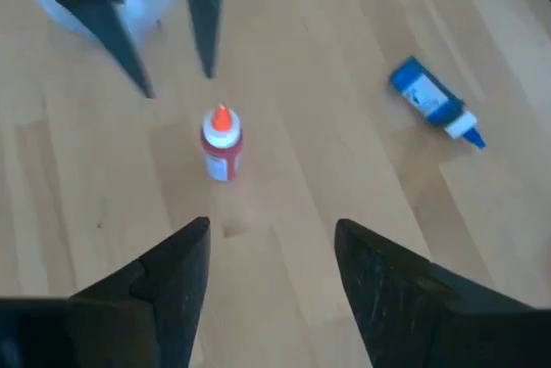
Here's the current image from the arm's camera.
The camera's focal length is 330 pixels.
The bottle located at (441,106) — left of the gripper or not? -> No
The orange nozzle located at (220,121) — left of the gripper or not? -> Yes
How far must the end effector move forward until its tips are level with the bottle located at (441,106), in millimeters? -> About 243 millimeters.
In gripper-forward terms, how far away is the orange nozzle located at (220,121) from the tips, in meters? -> Close to 0.148 meters.
